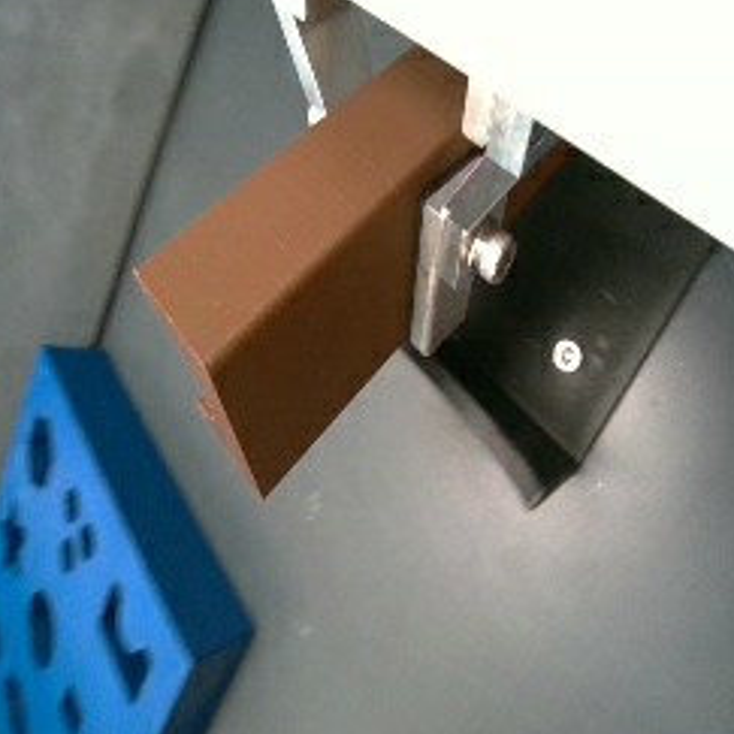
Depth-wise, which is further back, the surface at 303,40 or the surface at 188,400?
The surface at 188,400.
the depth at the surface at 690,554? In inches, please. Round it. Spell it out.
Seven inches.
I'm wondering how far the surface at 255,726 is from the surface at 86,430. In inches, please. Round it. Spell it out.
Seven inches.
